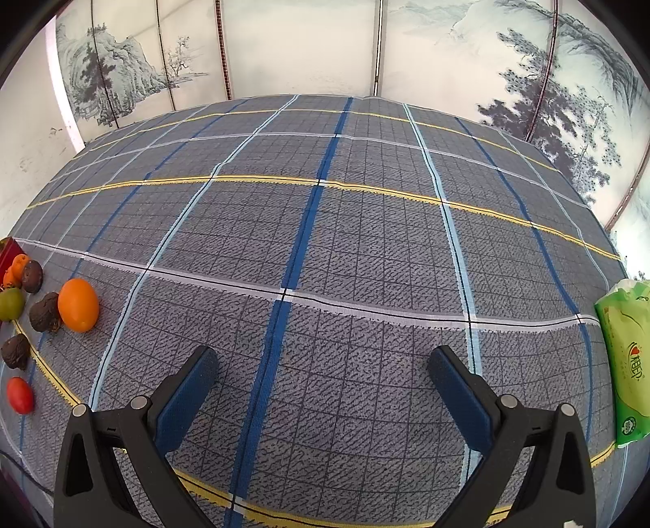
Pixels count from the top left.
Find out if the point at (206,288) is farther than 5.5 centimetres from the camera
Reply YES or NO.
YES
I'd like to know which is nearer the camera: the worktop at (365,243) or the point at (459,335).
The point at (459,335)
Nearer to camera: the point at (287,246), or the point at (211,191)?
The point at (287,246)
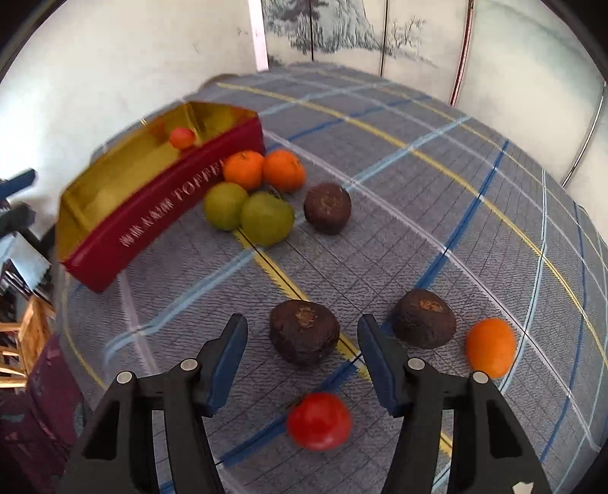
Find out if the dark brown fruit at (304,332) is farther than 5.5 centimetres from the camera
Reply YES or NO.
YES
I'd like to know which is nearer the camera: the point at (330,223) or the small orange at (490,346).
The small orange at (490,346)
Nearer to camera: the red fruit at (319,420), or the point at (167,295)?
The red fruit at (319,420)
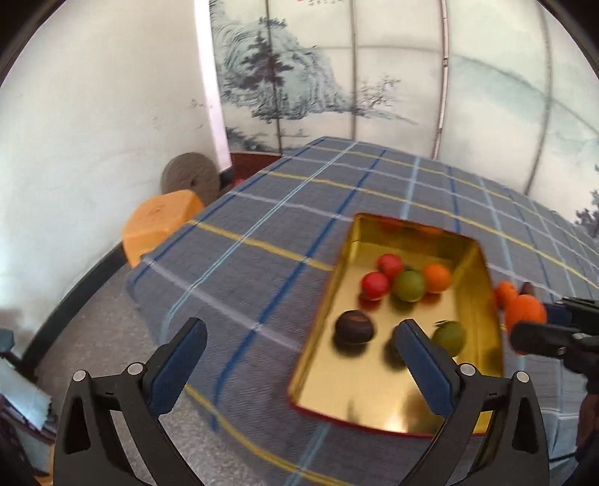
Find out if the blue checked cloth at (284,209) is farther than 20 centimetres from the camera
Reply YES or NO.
YES
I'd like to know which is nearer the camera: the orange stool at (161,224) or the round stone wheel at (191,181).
The orange stool
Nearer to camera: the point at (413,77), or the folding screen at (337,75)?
The point at (413,77)
